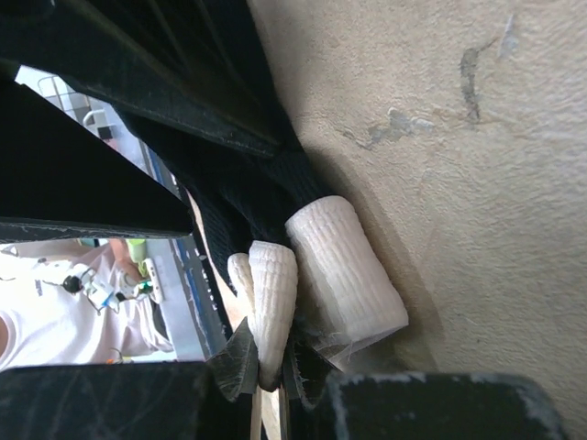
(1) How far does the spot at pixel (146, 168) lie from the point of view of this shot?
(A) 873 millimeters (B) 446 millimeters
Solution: (B)
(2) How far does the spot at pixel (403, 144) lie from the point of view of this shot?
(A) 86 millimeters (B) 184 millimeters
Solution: (A)
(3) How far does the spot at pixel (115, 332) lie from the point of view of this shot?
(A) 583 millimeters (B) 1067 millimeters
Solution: (B)
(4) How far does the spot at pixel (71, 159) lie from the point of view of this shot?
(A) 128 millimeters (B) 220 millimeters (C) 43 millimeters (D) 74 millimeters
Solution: (A)
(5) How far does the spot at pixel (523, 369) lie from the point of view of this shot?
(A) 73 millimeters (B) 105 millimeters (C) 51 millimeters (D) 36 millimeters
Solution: (A)
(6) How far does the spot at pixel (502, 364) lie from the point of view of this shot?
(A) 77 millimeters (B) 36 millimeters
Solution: (A)
